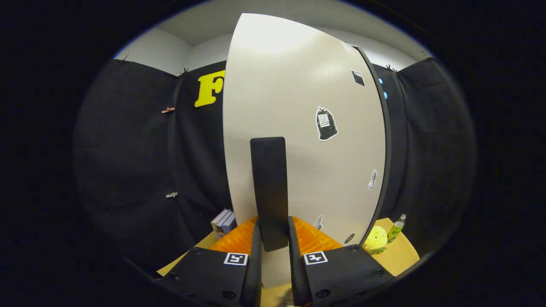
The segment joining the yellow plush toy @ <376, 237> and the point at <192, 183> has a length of 45.9 inches.
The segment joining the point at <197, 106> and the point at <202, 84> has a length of 8.1 inches.
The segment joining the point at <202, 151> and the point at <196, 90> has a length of 20.9 inches.
